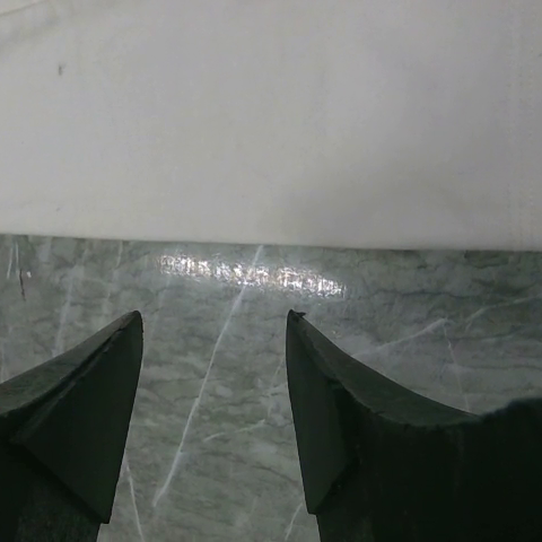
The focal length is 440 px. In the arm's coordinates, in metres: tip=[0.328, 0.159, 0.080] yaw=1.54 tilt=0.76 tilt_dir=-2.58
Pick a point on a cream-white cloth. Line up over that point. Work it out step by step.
Cream-white cloth: at (346, 123)
Where the gripper would land: (286, 274)
Gap right in the picture ~ 0.025 m
Gap up in the picture ~ 0.066 m
Picture right, in the arm's axes = (cos(yaw), sin(yaw)) = (cos(1.54), sin(1.54)) = (0.031, 1.000)
Picture up, in the arm's axes = (-sin(yaw), cos(yaw)) = (-1.000, 0.031)
Move = gap right * picture right + gap up * picture up = 0.025 * (0.031, 1.000) + 0.066 * (-1.000, 0.031) = (-0.065, 0.027) m
Goal = tip + move = (0.328, 0.159) + (-0.065, 0.027) = (0.263, 0.186) m
Distance to move = sqrt((-0.065)**2 + 0.027**2) = 0.070 m
Lined up before moving (within 0.02 m)? 0.070 >= 0.02, so no
